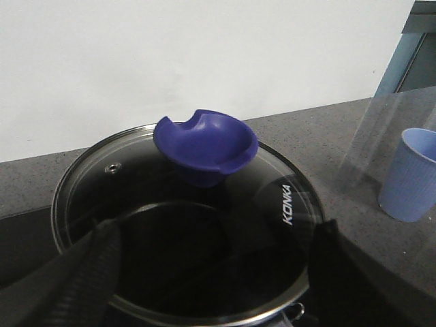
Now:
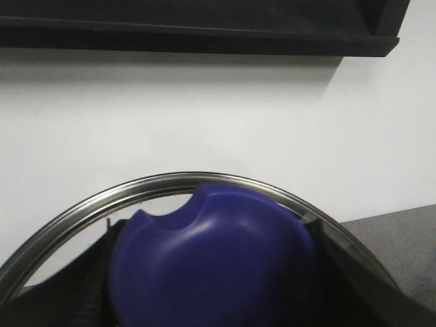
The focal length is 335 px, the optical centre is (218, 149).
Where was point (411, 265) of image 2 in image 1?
[325, 147]
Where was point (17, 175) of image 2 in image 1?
out of view
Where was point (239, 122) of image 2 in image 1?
out of view
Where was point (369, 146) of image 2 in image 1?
[293, 34]
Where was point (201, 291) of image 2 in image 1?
moved
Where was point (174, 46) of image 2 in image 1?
out of view
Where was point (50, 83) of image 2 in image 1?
out of view
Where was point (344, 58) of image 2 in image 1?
out of view
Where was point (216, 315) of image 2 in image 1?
moved
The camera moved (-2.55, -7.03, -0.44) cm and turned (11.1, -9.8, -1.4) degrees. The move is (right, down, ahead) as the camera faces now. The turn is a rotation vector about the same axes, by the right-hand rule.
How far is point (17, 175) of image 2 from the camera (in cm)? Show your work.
Match in image 1: out of view, so can't triangulate
Estimated depth ≈ 35.8 cm
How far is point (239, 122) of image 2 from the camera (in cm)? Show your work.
Match in image 1: out of view, so can't triangulate
Estimated depth ≈ 43.6 cm
